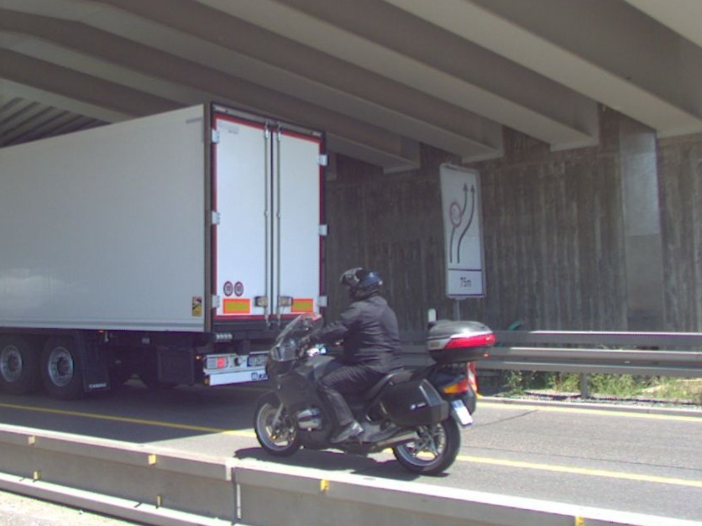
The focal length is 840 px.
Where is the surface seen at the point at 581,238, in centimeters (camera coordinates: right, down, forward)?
(435, -43, 1743)

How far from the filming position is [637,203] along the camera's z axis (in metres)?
16.9

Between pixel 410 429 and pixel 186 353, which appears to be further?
pixel 186 353

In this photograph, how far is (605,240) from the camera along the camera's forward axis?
17.2 m

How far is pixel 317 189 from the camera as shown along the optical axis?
11.6m

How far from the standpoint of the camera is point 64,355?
40.6 feet

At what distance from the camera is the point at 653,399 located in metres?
12.1

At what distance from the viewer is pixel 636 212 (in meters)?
16.9

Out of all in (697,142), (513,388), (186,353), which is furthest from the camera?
(697,142)

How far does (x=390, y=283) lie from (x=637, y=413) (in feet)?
16.9

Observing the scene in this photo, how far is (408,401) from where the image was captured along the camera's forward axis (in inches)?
276

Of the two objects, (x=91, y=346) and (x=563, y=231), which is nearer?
(x=91, y=346)

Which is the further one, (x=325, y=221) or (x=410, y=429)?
(x=325, y=221)

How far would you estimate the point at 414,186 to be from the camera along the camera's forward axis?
1933 cm

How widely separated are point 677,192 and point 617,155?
125 centimetres

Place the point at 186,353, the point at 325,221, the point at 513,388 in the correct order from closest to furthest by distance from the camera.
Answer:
the point at 513,388 < the point at 325,221 < the point at 186,353

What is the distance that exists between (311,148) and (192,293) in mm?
2547

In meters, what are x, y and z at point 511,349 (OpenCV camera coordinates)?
(1.17, 0.64, 6.61)

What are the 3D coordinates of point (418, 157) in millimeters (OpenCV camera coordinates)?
(1398, -2256, 19241)

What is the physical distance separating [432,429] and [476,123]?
40.8ft

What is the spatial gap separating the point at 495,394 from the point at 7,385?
962cm

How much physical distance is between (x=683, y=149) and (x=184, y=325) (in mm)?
10270

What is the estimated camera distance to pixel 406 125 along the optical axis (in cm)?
1671
